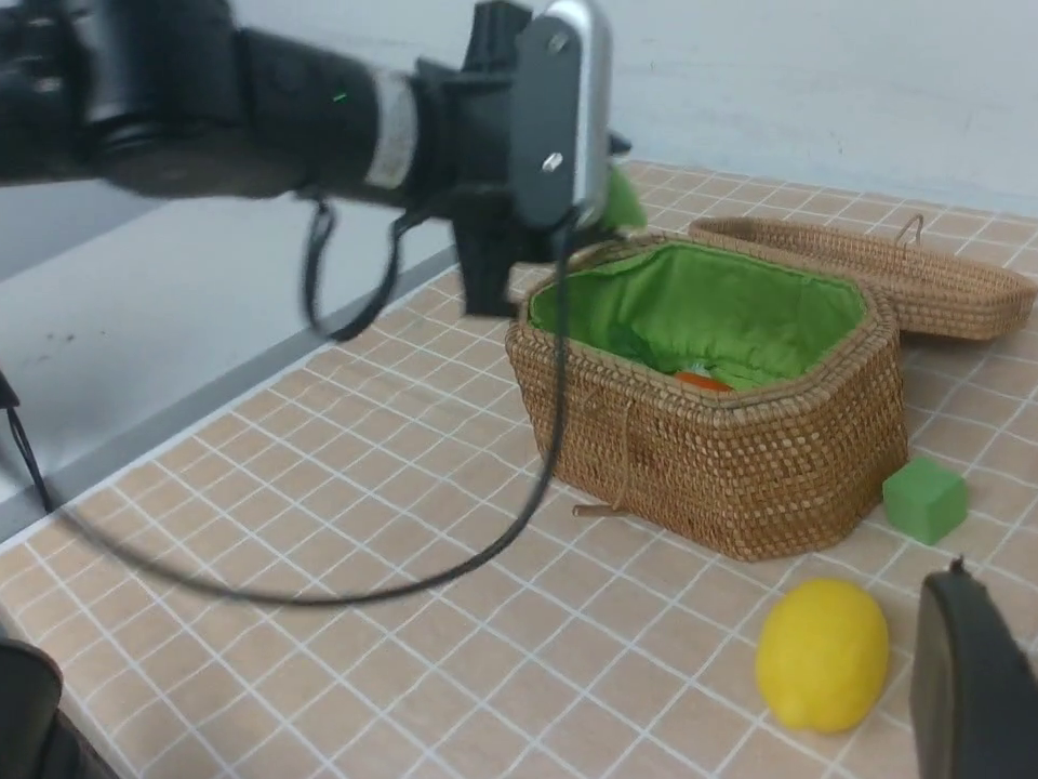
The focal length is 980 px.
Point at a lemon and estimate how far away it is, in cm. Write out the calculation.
Pixel: (825, 636)
Edge pixels: (822, 579), (822, 733)
Apparent span = 733 - 579 = 154 px
Actual span: about 7.7 cm
Depth = focal length * actual span / apparent span = 980 * 7.7 / 154 = 49.0 cm
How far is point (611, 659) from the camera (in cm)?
59.1
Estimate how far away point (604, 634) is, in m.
0.61
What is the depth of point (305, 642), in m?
0.66
